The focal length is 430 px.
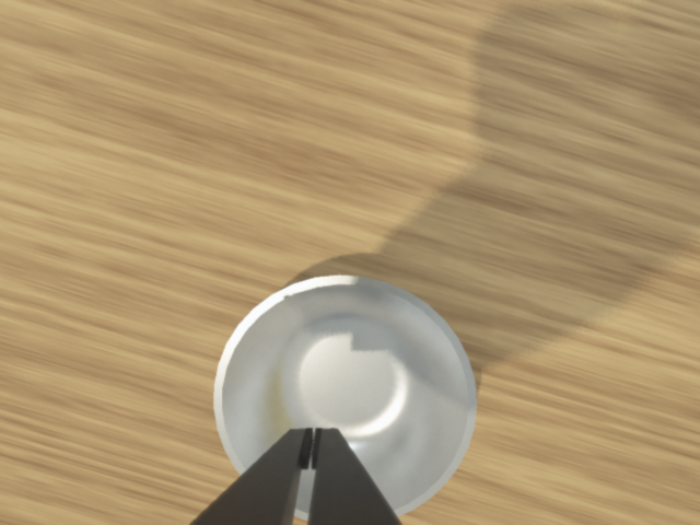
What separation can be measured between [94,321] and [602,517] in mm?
238

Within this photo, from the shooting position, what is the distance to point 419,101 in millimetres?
173

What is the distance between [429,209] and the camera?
178 millimetres

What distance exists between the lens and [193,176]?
17.8 cm

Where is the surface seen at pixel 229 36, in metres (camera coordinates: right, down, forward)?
(-0.048, -0.090, 0.171)

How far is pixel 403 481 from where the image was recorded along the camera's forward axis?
0.170 m

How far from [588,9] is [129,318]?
22.4 cm

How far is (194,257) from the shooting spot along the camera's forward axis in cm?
18.2

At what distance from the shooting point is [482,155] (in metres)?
0.175

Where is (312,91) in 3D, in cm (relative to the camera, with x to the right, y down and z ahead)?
(-1.5, -6.9, 17.3)

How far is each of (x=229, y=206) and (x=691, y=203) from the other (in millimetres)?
187

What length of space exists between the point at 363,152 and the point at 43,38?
137mm

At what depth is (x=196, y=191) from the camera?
0.179 meters

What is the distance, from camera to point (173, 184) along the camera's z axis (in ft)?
0.587
